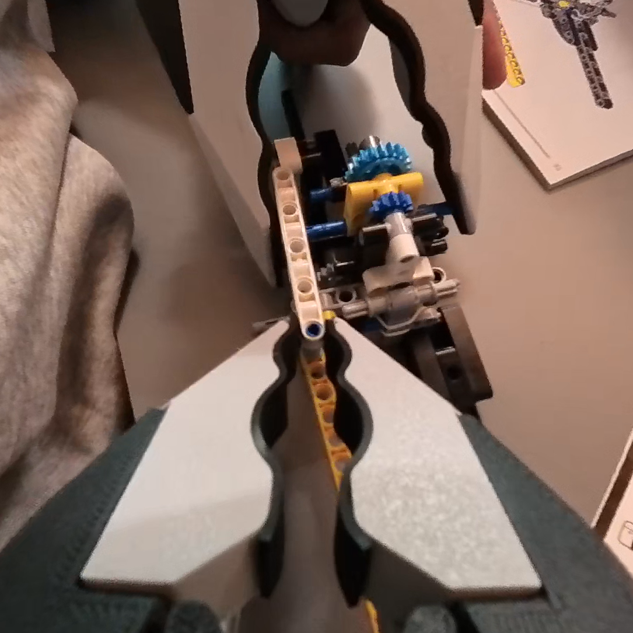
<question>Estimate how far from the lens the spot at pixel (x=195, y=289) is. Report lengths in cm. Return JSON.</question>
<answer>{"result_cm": 21.5}</answer>
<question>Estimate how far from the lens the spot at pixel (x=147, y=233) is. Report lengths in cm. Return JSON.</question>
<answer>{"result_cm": 22.8}</answer>
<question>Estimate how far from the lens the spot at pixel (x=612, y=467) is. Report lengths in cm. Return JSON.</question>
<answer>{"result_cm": 17.7}</answer>
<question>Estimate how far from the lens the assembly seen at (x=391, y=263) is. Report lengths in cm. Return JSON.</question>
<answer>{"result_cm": 15.2}</answer>
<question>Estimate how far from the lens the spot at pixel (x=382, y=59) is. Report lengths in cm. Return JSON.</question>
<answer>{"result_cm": 27.3}</answer>
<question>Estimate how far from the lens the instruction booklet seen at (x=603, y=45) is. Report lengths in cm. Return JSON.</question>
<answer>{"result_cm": 26.9}</answer>
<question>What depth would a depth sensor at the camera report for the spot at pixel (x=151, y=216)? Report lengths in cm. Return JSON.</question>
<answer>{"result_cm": 23.2}</answer>
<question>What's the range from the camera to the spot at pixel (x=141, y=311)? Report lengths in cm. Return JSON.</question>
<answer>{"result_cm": 21.0}</answer>
